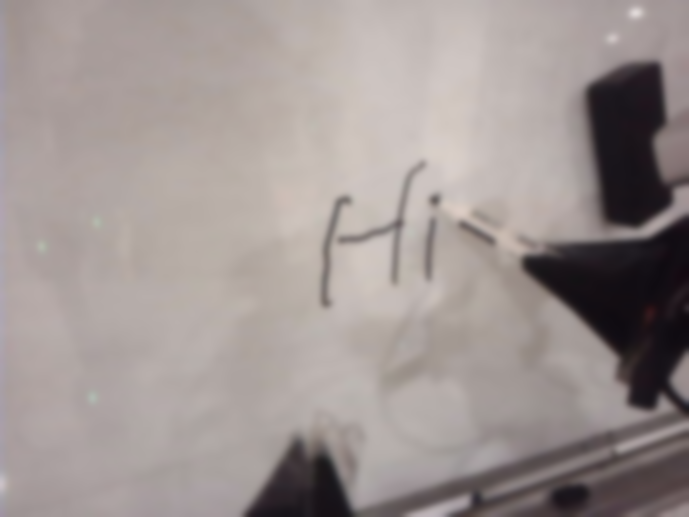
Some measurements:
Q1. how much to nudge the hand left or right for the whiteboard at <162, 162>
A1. For the whiteboard at <162, 162>: 0.097 m left.

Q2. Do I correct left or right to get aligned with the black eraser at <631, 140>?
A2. Right, judging by the image.

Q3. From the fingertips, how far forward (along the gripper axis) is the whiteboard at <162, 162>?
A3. Estimated 0.195 m.

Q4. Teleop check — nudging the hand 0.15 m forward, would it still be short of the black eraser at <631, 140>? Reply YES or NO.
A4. YES

